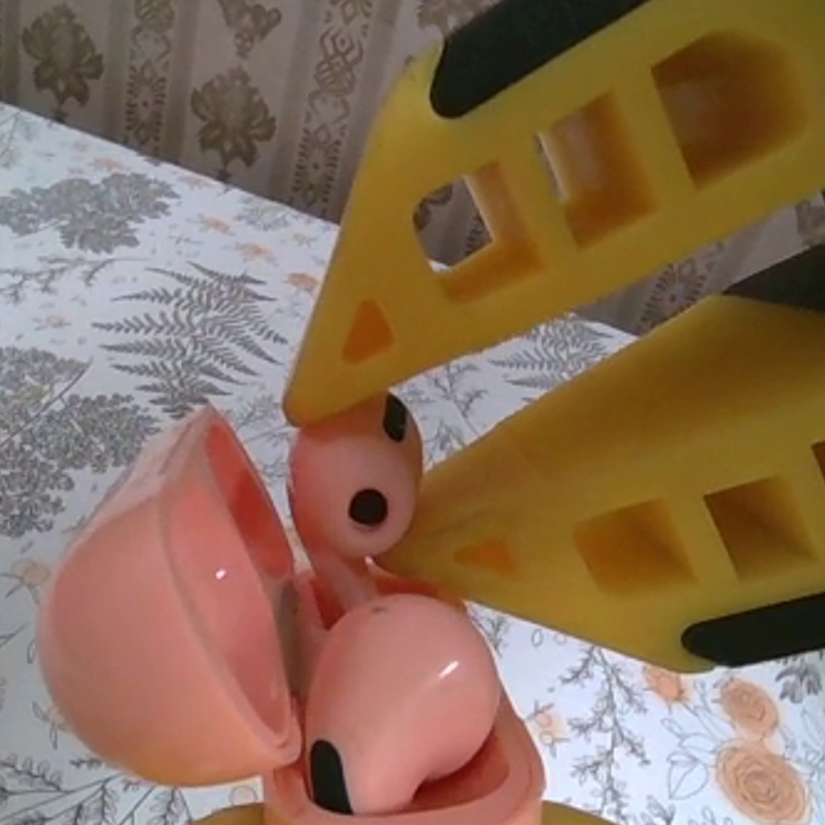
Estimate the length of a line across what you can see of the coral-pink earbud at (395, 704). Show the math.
Actual span ~ 1.5 cm
Opposite edges: (306, 704), (498, 704)
Apparent span = 498 - 306 = 192 px
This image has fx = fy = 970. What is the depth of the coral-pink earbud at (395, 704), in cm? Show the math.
Distance = focal length * actual span / apparent span = 970 * 1.5 / 192 = 7.6 cm
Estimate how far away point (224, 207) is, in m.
0.654
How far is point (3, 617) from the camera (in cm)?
35.9
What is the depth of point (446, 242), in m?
0.722
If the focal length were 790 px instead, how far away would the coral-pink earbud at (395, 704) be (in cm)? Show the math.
Distance = focal length * actual span / apparent span = 790 * 1.5 / 192 = 6.2 cm
